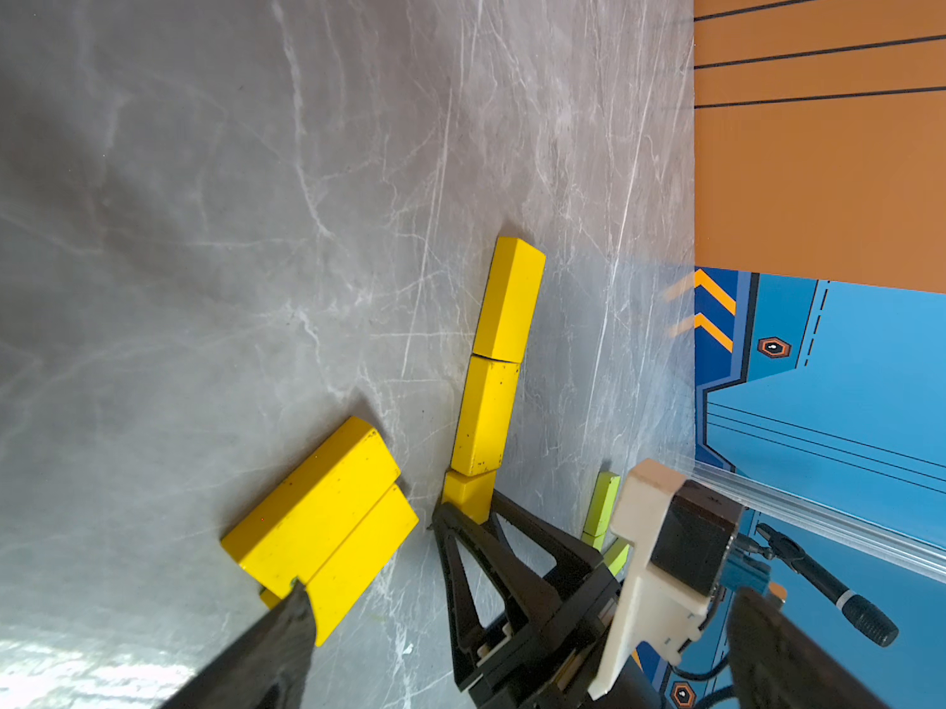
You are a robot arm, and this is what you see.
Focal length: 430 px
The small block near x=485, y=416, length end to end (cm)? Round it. 6 centimeters.
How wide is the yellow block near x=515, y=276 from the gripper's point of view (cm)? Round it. 3 centimeters.
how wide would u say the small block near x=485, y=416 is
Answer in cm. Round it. 3 centimeters.
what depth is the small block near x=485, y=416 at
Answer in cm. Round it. 23 centimeters.
